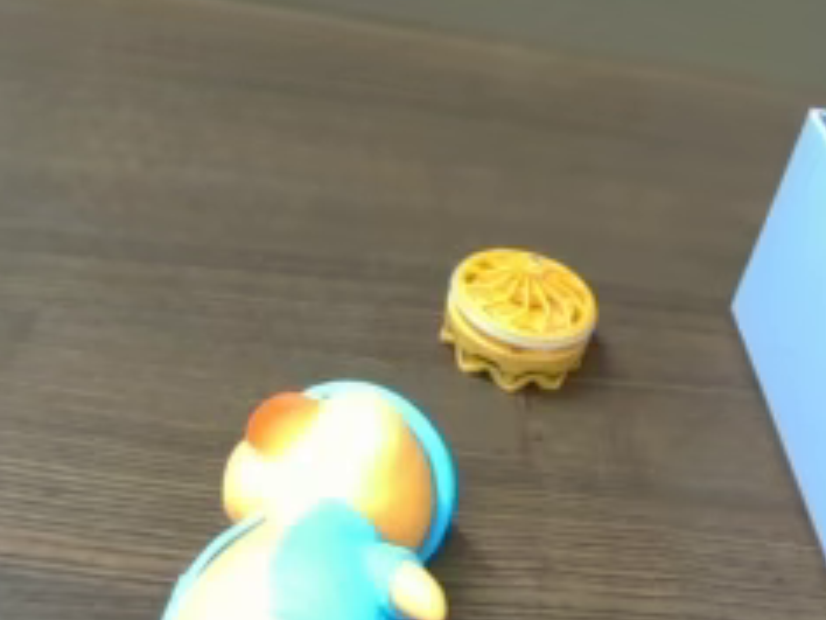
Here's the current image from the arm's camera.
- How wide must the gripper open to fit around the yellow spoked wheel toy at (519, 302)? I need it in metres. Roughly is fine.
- 0.05 m wide.
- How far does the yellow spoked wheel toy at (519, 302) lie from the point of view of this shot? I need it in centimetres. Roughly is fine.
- Somewhere near 38 cm.
